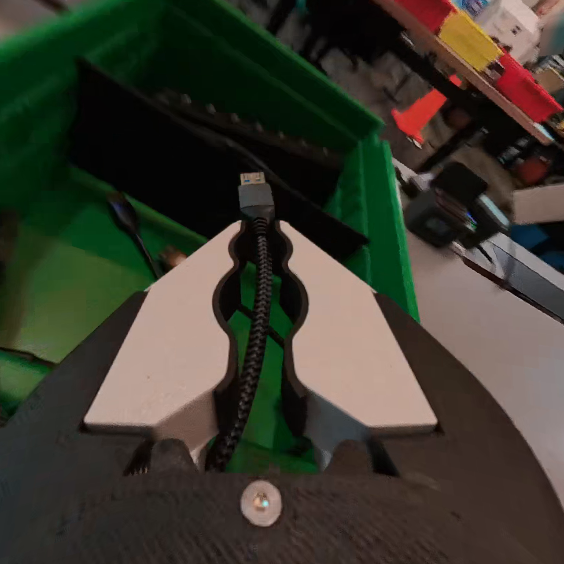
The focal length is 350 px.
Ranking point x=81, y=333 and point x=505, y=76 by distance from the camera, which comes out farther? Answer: point x=505, y=76
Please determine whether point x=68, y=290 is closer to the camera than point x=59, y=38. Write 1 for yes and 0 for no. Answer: 0
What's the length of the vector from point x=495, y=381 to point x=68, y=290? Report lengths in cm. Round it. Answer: 43
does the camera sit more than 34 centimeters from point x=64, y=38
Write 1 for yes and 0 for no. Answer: 0
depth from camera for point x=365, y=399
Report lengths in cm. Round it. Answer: 7
